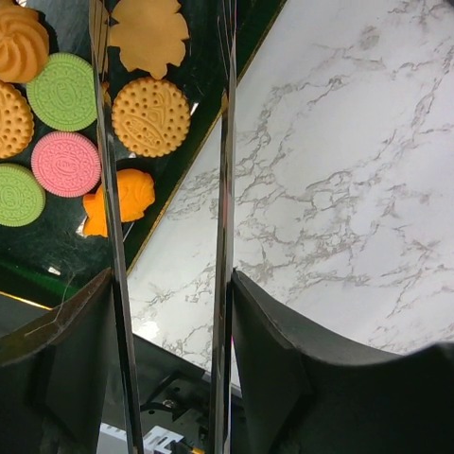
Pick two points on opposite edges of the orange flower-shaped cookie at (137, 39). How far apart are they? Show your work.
Real size ≈ 4.1 cm
Edge pixels: (110, 39), (183, 39)
Apparent size = 183 − 110 = 73 px
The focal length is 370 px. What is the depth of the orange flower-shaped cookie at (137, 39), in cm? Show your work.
Distance = focal length × real size ÷ apparent size = 370 × 4.1 ÷ 73 = 20.8 cm
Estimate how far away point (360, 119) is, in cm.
25.2
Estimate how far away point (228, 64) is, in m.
0.218
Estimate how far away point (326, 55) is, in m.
0.230
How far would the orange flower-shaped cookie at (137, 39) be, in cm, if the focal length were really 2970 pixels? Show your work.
Distance = focal length × real size ÷ apparent size = 2970 × 4.1 ÷ 73 = 166.8 cm
